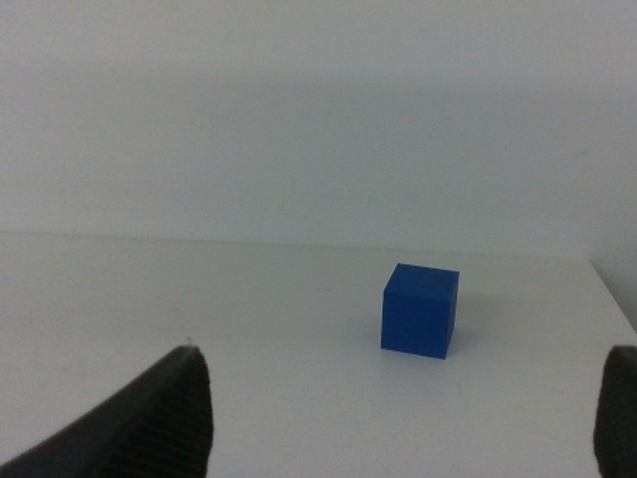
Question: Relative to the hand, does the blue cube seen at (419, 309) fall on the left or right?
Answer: Right

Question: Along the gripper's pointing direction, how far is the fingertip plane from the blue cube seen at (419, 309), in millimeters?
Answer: 312 mm

